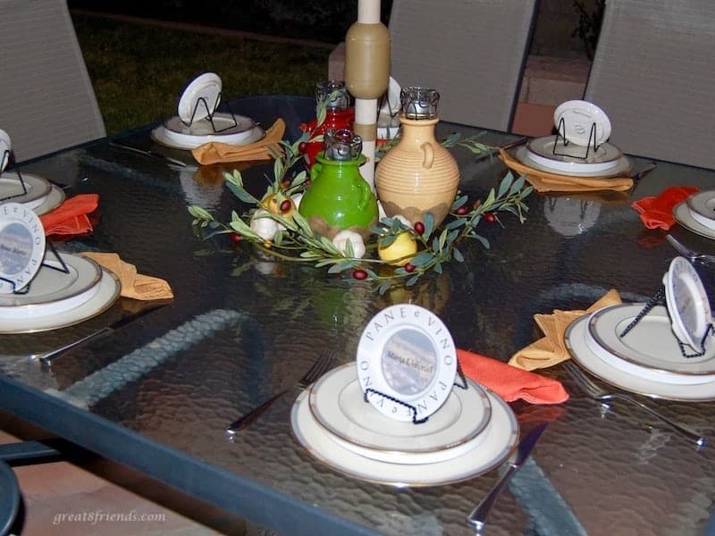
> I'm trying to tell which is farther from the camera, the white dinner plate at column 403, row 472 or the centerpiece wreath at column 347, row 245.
the centerpiece wreath
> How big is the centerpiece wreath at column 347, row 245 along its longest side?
0.52 m
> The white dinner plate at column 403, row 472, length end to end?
0.26 m
